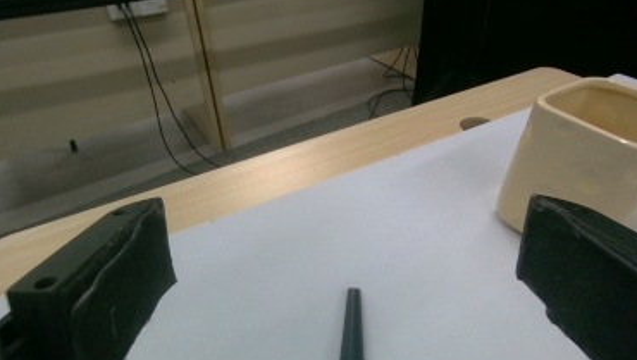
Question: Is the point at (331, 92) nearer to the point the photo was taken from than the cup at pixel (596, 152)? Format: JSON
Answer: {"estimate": false}

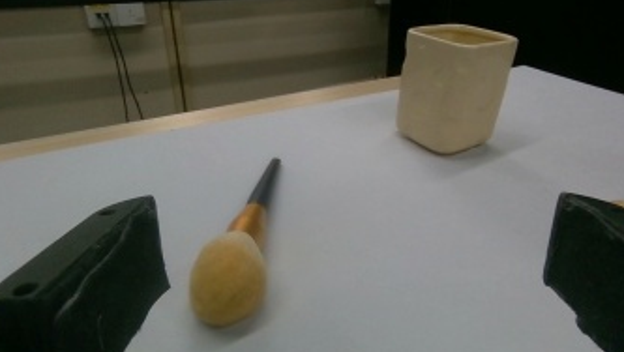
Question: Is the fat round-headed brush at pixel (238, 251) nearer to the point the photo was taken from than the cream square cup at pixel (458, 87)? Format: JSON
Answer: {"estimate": true}

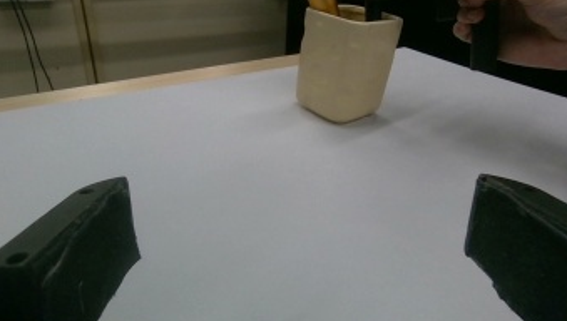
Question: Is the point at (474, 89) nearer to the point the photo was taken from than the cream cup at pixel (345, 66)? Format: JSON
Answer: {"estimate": false}

